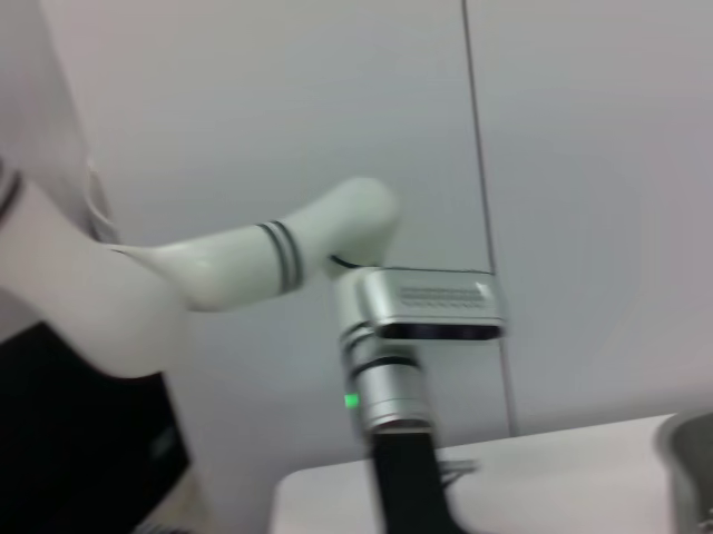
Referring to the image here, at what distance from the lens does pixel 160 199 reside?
2.344 ft

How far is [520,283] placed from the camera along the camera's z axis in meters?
0.74

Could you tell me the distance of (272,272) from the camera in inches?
19.02

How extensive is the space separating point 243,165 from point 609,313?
432 millimetres

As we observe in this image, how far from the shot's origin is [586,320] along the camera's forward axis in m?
0.76

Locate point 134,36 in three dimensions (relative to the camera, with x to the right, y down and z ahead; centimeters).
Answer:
(-21.8, -22.5, 65.1)

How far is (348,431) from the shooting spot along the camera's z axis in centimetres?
82.8

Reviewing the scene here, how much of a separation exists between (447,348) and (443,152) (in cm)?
23.2

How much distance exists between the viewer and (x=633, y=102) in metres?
0.66

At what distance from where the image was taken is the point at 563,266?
2.412 ft

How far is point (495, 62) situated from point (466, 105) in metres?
0.05

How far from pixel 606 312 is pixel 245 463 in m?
0.47

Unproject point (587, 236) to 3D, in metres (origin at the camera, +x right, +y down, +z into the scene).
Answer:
(0.238, -0.038, 0.721)

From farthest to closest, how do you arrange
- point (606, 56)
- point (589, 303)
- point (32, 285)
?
point (589, 303)
point (606, 56)
point (32, 285)

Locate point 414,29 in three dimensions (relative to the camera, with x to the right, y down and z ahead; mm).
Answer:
(49, -228, 638)

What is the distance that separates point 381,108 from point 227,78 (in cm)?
15.3

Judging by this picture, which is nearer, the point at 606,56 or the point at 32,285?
the point at 32,285

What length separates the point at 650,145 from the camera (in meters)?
0.68

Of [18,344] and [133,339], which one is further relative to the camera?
[18,344]

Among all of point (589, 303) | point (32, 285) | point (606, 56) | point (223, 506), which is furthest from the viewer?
point (223, 506)

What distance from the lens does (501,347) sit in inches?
30.71

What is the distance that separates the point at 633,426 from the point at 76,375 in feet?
2.11
